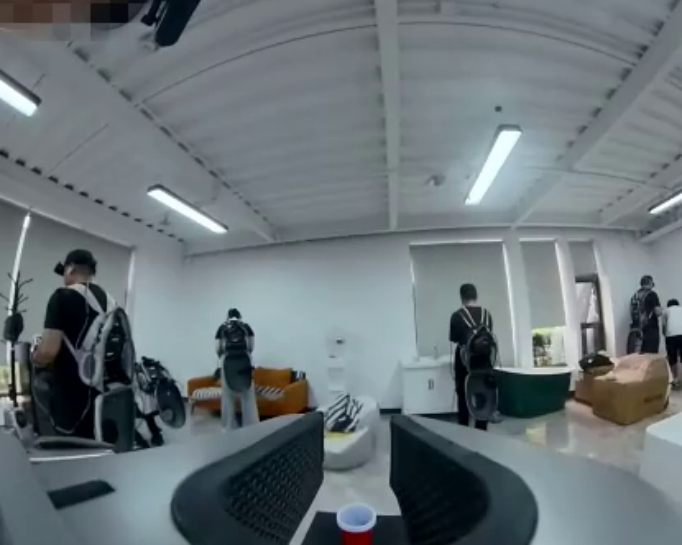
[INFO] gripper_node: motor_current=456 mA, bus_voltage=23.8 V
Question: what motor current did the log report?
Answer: 456 mA

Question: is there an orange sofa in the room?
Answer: Yes, against the back wall.

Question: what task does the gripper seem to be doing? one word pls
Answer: Grasping

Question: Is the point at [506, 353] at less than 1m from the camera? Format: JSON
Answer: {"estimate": false}

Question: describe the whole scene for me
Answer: A wide-angle view from a gripper in a bright white room with strip lights on the ceiling. Two dark textured jaws are in the foreground near a small cup, and several people wearing backpacks stand around the room. Behind them are an orange sofa, a white cabinet, a dark green tub and some brown cardboard boxes.

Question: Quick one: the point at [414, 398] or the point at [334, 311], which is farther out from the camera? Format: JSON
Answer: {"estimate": "point at [334, 311]"}

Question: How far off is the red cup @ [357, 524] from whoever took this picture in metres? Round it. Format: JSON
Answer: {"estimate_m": 0.4}

